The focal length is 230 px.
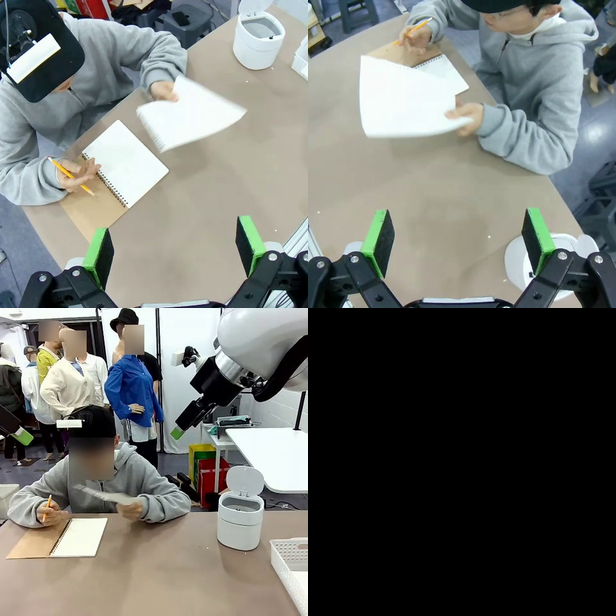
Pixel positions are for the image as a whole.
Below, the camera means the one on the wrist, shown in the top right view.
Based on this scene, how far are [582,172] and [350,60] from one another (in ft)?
5.331

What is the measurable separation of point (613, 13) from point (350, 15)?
9.599 ft

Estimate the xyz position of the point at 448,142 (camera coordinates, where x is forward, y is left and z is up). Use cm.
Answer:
(58.1, 3.3, 3.0)

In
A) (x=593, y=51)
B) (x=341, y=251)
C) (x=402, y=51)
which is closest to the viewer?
(x=341, y=251)

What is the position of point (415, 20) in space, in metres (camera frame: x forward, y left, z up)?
(0.596, 0.144, 0.391)

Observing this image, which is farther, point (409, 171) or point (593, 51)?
point (593, 51)

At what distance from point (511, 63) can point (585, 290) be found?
640 millimetres

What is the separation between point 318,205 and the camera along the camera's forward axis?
0.501m

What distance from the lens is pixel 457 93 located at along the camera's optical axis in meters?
0.623

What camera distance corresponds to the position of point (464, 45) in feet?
5.828

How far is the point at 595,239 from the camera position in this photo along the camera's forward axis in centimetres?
135.0

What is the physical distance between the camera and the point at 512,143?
0.515 m

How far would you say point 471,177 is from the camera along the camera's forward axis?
0.559 meters

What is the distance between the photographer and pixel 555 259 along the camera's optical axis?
90 mm

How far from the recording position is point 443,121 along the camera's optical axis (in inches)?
17.42

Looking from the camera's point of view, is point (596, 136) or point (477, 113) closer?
point (477, 113)

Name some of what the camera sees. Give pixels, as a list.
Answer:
- paper (405, 99)

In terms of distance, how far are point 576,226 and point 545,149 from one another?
0.231 metres
